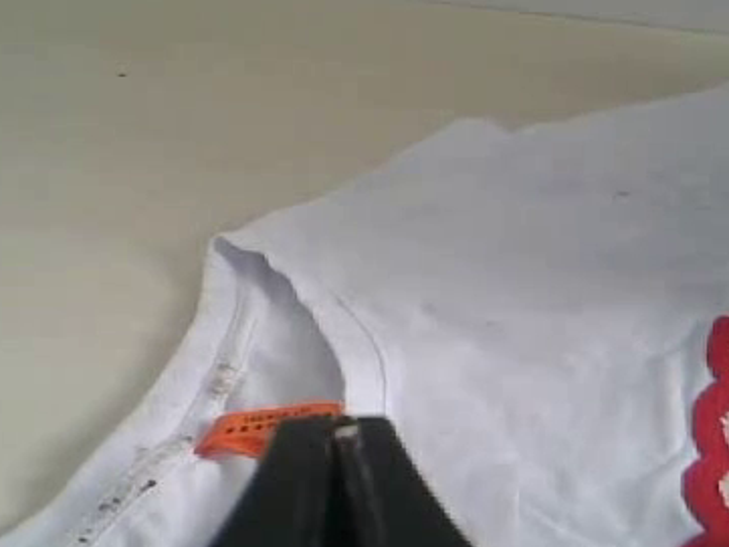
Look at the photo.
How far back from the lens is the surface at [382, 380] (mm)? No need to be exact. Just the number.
371
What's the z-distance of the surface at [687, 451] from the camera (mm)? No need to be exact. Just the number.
358
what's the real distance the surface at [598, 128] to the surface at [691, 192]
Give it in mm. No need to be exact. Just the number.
69
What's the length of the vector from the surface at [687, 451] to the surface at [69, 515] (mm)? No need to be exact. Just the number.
210
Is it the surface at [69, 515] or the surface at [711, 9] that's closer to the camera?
surface at [69, 515]
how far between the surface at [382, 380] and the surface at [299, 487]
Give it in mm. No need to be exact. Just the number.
274
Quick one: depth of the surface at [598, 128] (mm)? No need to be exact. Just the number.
547
